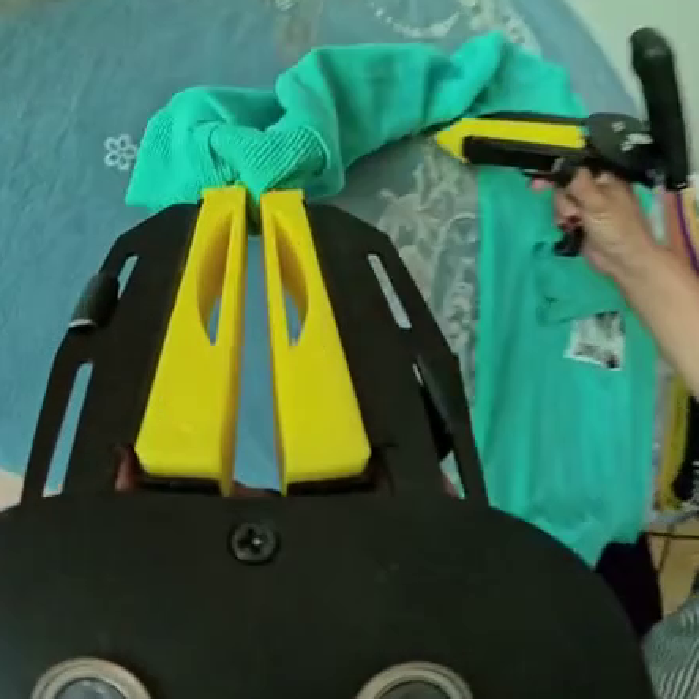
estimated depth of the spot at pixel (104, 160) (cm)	25.9
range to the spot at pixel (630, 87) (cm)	104.1
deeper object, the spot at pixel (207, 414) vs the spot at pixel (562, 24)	spot at pixel (562, 24)
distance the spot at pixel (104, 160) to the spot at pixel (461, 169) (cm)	41.3
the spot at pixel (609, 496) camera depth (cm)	74.4
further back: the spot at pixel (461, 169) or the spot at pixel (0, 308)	spot at pixel (461, 169)
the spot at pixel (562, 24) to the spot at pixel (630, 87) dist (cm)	43.7
